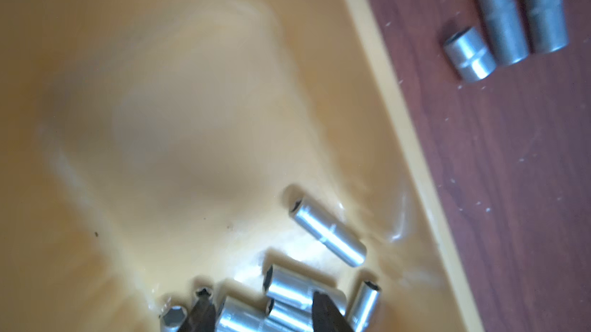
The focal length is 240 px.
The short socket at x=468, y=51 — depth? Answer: I'd estimate 12.3 cm.
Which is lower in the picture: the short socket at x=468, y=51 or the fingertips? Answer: In the picture, the fingertips appear lower than the short socket at x=468, y=51.
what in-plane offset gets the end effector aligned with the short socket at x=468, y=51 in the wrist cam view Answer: Go 10.3 cm right and 8.0 cm up.
